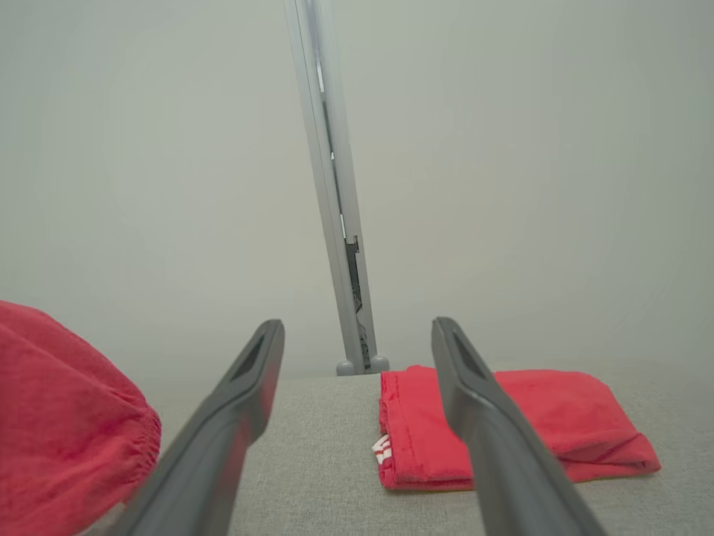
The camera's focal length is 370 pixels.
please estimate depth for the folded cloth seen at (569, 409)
0.294m

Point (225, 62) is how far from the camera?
0.648m

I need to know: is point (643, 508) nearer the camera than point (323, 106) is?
yes

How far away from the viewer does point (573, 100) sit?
0.620m

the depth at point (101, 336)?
0.792m

